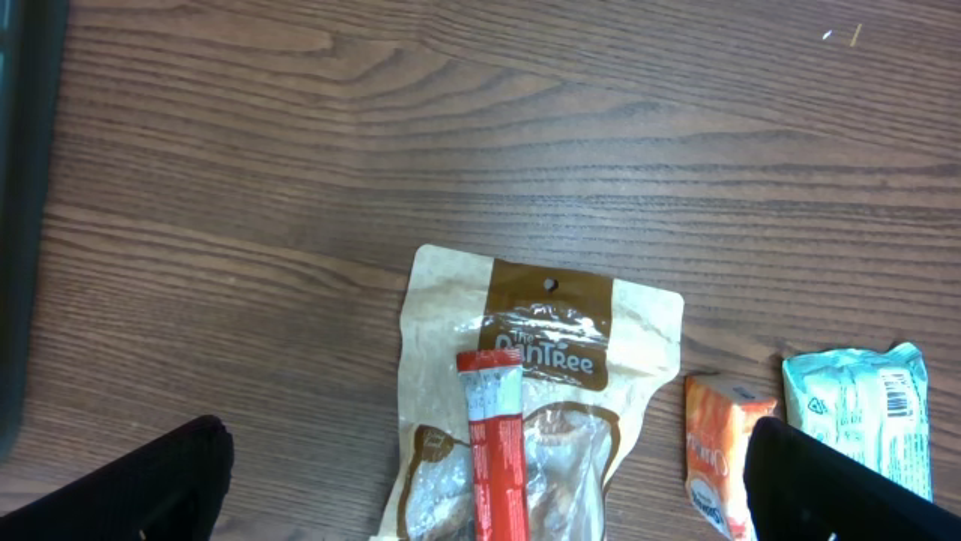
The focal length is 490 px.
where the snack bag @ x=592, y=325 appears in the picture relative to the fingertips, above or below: above
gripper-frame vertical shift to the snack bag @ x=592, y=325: down by 0.071 m
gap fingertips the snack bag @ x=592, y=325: 0.180 m
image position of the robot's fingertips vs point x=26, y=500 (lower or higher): higher
